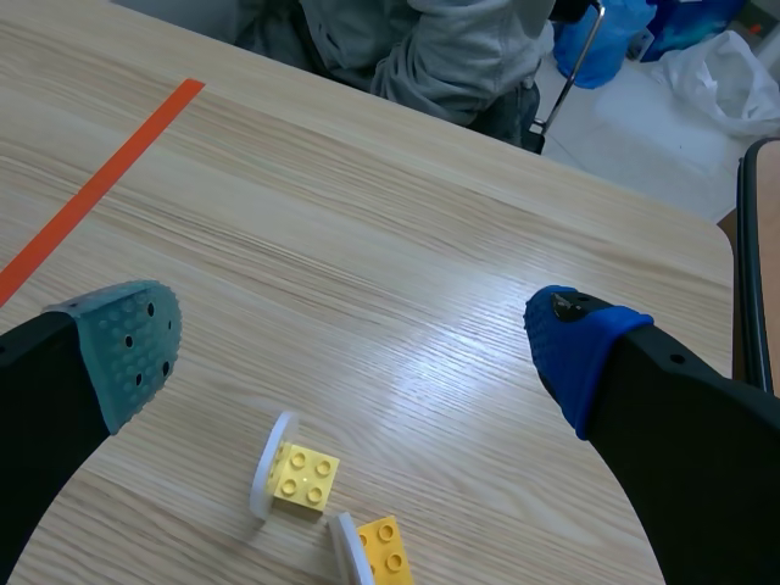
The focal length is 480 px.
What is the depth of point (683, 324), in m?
0.399
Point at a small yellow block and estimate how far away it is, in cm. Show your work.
Pixel: (307, 475)
Opposite edges: (298, 503), (315, 451)
Span in pixels = sqrt((315 - 298)**2 + (503 - 451)**2) = 55 px
Actual span ~ 3.1 cm
Depth = focal length * actual span / span in pixels = 480 * 3.1 / 55 = 27.1 cm
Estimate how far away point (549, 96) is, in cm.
155.7
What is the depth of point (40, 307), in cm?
34.0
